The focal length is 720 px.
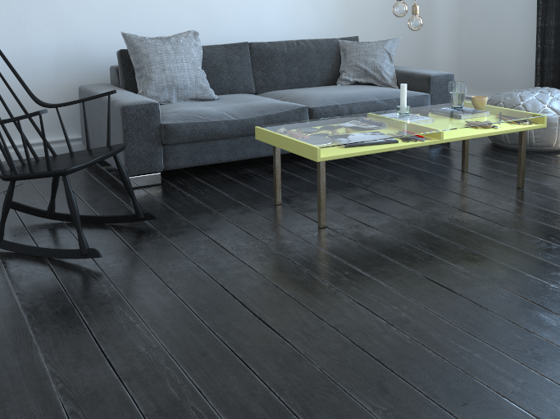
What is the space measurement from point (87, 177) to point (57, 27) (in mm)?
1151

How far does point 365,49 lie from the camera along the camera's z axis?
519 centimetres

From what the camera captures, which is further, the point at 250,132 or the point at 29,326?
the point at 250,132

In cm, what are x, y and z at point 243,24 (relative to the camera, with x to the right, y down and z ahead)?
(-28, -139, 534)

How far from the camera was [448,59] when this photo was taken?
20.9ft

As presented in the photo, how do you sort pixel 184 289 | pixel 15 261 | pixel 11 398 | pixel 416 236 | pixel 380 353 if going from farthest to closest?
pixel 416 236 > pixel 15 261 > pixel 184 289 > pixel 380 353 > pixel 11 398

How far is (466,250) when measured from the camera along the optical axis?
3.05m

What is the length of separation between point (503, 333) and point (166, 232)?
1.59m

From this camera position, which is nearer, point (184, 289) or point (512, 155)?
point (184, 289)

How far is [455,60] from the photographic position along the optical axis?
21.0ft

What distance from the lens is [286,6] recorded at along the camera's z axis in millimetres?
5468

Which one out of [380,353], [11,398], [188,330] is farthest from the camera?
[188,330]

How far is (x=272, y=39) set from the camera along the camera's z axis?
5.49 m

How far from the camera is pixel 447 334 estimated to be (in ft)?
7.68

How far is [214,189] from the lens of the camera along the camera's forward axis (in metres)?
4.00

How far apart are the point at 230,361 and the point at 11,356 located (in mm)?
675

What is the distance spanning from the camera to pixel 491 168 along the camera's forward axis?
4.34 metres

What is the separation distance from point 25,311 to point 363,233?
1465 millimetres

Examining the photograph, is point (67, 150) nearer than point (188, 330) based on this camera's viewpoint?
No

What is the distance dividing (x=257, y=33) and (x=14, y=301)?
132 inches

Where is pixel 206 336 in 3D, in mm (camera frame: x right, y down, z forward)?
(-235, 402, 2349)

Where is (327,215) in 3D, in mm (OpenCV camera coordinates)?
(229, 27, 3512)

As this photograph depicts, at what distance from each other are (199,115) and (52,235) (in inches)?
48.1
